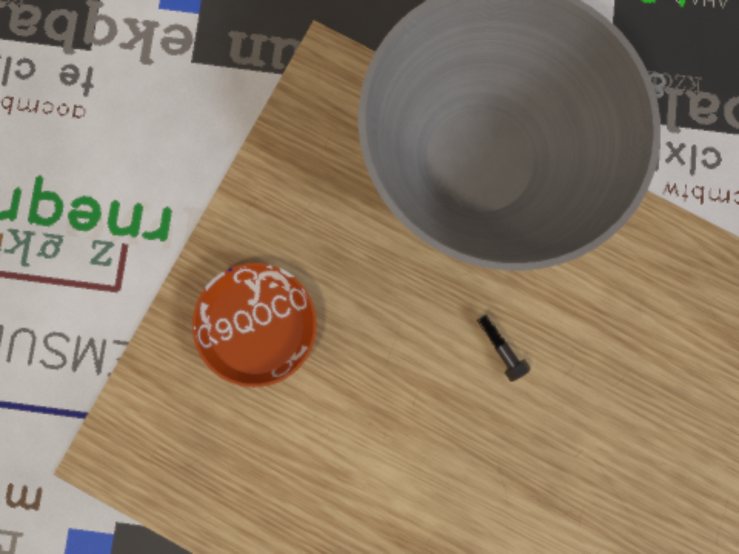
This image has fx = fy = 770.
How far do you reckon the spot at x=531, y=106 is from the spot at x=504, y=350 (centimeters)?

11 cm

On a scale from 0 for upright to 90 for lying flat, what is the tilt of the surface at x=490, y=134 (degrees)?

90°

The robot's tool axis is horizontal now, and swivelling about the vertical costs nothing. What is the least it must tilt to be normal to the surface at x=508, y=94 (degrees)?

40°

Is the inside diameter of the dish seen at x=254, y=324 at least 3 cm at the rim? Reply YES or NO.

YES

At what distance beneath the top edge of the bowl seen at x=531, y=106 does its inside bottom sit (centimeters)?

5 cm

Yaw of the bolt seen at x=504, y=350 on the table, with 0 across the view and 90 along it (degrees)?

57°

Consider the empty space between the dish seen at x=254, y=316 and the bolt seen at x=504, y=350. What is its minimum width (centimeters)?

7 cm

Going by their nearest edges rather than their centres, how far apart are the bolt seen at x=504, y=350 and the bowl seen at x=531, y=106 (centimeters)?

3 cm

